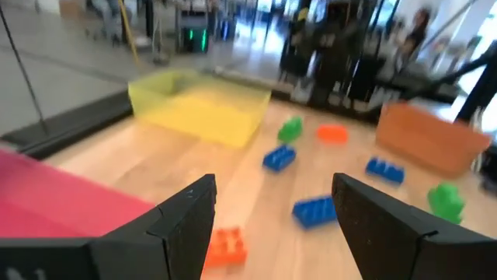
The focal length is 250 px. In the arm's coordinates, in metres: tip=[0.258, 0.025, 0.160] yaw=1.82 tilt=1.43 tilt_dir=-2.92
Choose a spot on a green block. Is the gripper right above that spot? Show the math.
Green block: pixel (446, 201)
Where the gripper would land: below the image
Gap right in the image ~ 0.311 m
Gap up in the image ~ 0.201 m
Image right, in the arm's axes = (cos(yaw), sin(yaw)) = (cos(1.82), sin(1.82)) = (-0.247, 0.969)
Image up, in the arm's axes = (-sin(yaw), cos(yaw)) = (-0.969, -0.247)
Move = gap right * image right + gap up * image up = 0.311 * (-0.247, 0.969) + 0.201 * (-0.969, -0.247) = (-0.272, 0.252) m
New position = tip + move = (0.258, 0.025) + (-0.272, 0.252) = (-0.014, 0.277) m
Length of the move = sqrt((-0.272)**2 + 0.252**2) = 0.371 m
Lined up (within 0.02 m)? 0.371 >= 0.02, so no
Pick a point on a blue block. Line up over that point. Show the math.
Blue block: pixel (314, 213)
Where the gripper would land: below the image
Gap right in the image ~ 0.099 m
Gap up in the image ~ 0.155 m
Image right, in the arm's axes = (cos(yaw), sin(yaw)) = (cos(1.82), sin(1.82)) = (-0.247, 0.969)
Image up, in the arm's axes = (-sin(yaw), cos(yaw)) = (-0.969, -0.247)
Move = gap right * image right + gap up * image up = 0.099 * (-0.247, 0.969) + 0.155 * (-0.969, -0.247) = (-0.175, 0.058) m
New position = tip + move = (0.258, 0.025) + (-0.175, 0.058) = (0.083, 0.083) m
Length of the move = sqrt((-0.175)**2 + 0.058**2) = 0.184 m
Lined up already (within 0.02 m)? 0.184 >= 0.02, so no
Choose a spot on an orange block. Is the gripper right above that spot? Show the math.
Orange block: pixel (227, 251)
Where the gripper would land: below the image
Gap right in the image ~ -0.008 m
Gap up in the image ~ 0.085 m
Image right, in the arm's axes = (cos(yaw), sin(yaw)) = (cos(1.82), sin(1.82)) = (-0.247, 0.969)
Image up, in the arm's axes = (-sin(yaw), cos(yaw)) = (-0.969, -0.247)
Move = gap right * image right + gap up * image up = -0.008 * (-0.247, 0.969) + 0.085 * (-0.969, -0.247) = (-0.080, -0.029) m
New position = tip + move = (0.258, 0.025) + (-0.080, -0.029) = (0.178, -0.004) m
Length of the move = sqrt((-0.080)**2 + (-0.029)**2) = 0.085 m
Lined up (within 0.02 m)? 0.085 >= 0.02, so no
